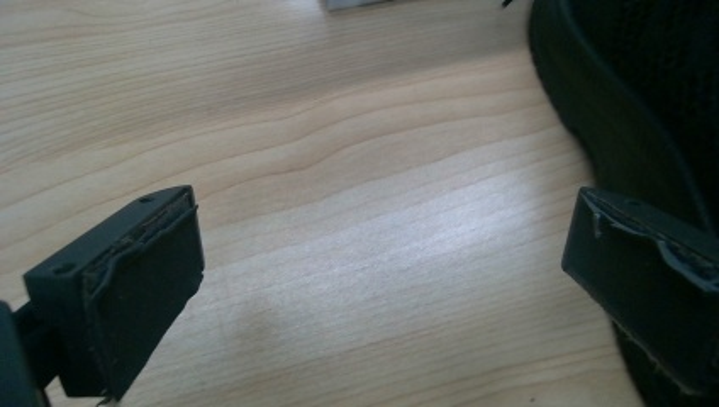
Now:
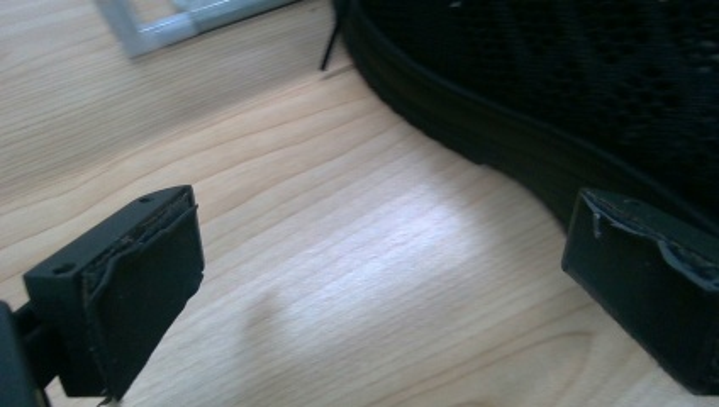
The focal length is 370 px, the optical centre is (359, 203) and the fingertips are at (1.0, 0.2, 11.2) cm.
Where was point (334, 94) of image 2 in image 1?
[521, 77]
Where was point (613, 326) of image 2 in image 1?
out of view
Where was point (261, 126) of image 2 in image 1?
[456, 93]
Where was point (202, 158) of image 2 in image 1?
[404, 111]
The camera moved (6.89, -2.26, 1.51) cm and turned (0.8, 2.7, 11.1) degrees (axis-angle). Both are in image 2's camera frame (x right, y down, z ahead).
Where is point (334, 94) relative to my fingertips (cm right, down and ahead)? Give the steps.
Same point in image 1: (521, 77)
Lens distortion: small
With the camera's turn undone = (521, 77) rotated by (-0.8, -2.7, -11.1) degrees = (474, 58)
Parallax in x = 474 - 334 = 140 px
Pixels from centre = 474 - 359 = 115 px
Depth = (focal length * move right - pixels from centre * move ahead) / parallax = (370 * 6.89 - 115 * 1.51) / 140 = (2549.3 - 173.65) / 140 = 2375.65 / 140 = 17.0 cm
Right of the camera = (x - centre x) * depth / focal length = (334 - 359) * 17.0 / 370 = -1.1 cm
Down from the camera = (y - centre y) * depth / focal length = (94 - 203) * 17.0 / 370 = -5.0 cm
From the fingertips = (right, down, depth) - fingertips = (-1.1, -5.0, 17.0) - (1.0, 0.2, 11.2) = (-2.1, -5.2, 5.8) cm
Would the fingertips close on that exact spot? no
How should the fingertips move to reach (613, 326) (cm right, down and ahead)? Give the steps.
Same point in image 1: out of view, so can't triangulate
Depth by eye: about 11.8 cm
Right of the camera = (x - centre x) * depth / focal length = (613 - 359) * 11.8 / 370 = 8.1 cm
Down from the camera = (y - centre y) * depth / focal length = (326 - 203) * 11.8 / 370 = 3.9 cm
From the fingertips = (right, down, depth) - fingertips = (8.1, 3.9, 11.8) - (1.0, 0.2, 11.2) = (7.1, 3.7, 0.6) cm
Would the fingertips close on that exact spot? no
